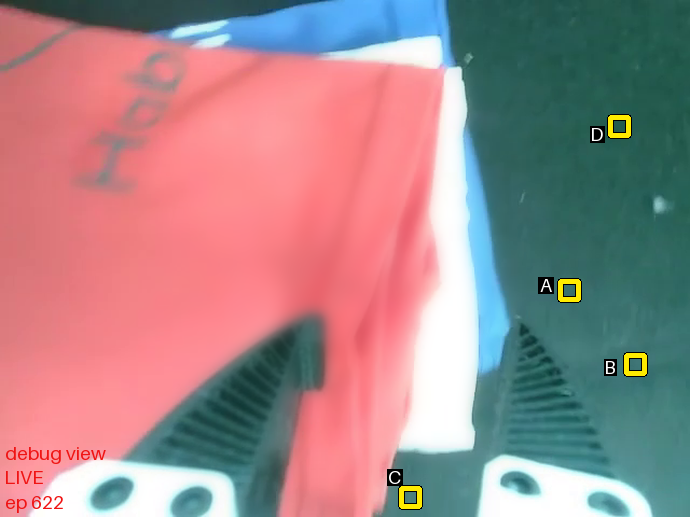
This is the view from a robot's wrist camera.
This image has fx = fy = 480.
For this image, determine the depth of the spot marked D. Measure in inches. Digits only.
9.5
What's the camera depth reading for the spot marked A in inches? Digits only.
9.2
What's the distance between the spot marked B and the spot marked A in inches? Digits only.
2.0
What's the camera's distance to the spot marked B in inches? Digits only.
9.4
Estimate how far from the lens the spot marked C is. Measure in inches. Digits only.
8.7
